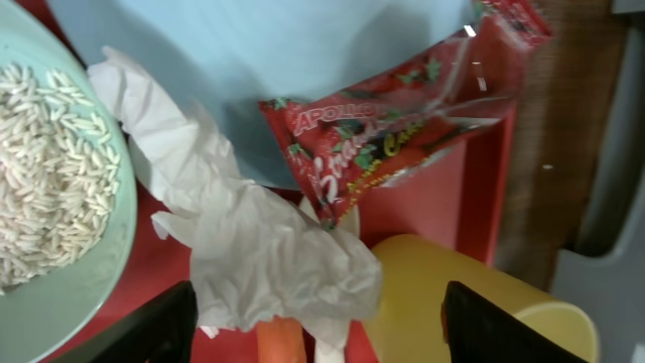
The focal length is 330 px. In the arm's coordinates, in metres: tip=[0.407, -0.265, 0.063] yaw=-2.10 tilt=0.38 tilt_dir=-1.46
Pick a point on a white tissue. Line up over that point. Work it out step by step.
White tissue: pixel (280, 267)
Going straight down, the gripper lands at: (307, 275)
Offset right in the image ≈ -0.009 m
Offset up in the image ≈ 0.005 m
Image right, in the arm's axes = (cos(yaw), sin(yaw)) = (cos(-2.10), sin(-2.10)) = (-0.505, -0.863)
Image up, in the arm's axes = (-sin(yaw), cos(yaw)) = (0.863, -0.505)
Move = offset right × image right + offset up × image up = -0.009 × (-0.505, -0.863) + 0.005 × (0.863, -0.505) = (0.009, 0.005) m
Goal = tip + move = (0.407, -0.265) + (0.009, 0.005) = (0.416, -0.260) m
Length of the move = √(0.009² + 0.005²) = 0.010 m
Lined up already (within 0.02 m)? 0.010 < 0.02, so yes
